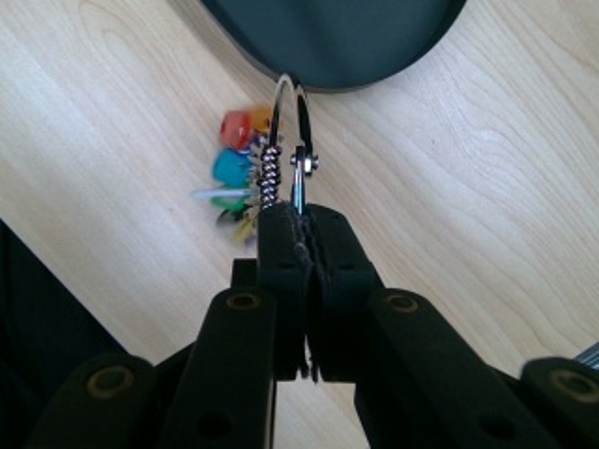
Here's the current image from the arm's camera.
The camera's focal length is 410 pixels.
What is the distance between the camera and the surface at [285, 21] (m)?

Roughly 0.251 meters.

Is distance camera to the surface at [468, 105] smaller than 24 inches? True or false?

true

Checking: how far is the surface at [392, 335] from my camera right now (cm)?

About 6.7 centimeters from the camera.

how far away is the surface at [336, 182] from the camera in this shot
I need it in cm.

Around 27.4 centimeters.

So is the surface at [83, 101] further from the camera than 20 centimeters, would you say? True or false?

true

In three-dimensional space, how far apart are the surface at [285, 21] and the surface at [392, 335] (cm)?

approx 23.5 centimeters

